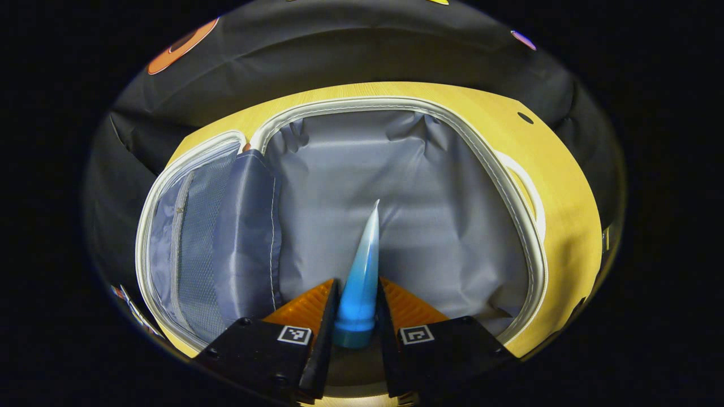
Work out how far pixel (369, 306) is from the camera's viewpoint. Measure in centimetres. 10.5
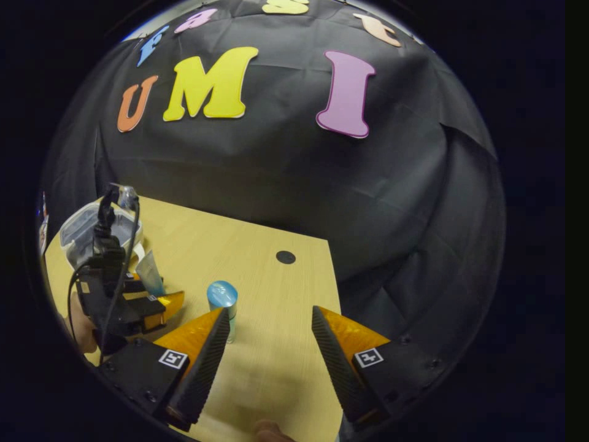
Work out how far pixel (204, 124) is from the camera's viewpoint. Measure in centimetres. 49.5
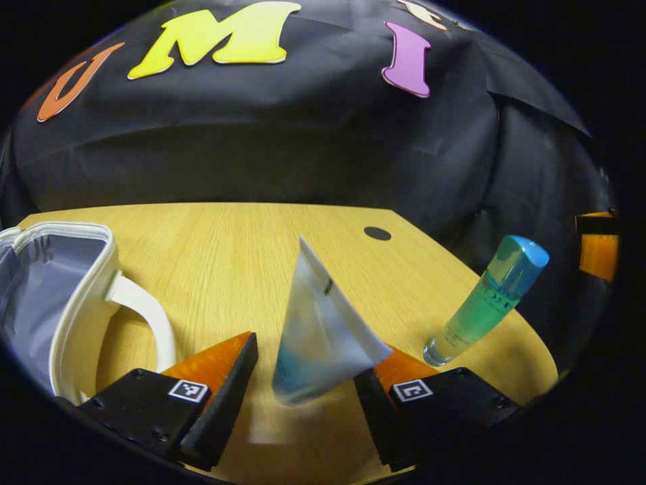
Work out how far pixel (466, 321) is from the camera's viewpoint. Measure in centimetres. 12.2
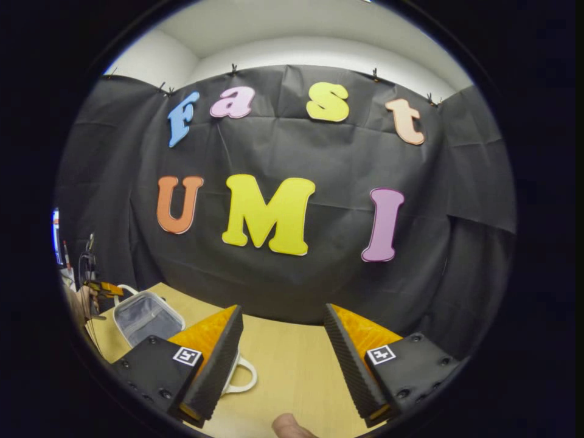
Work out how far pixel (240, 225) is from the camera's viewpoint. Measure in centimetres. 71.5
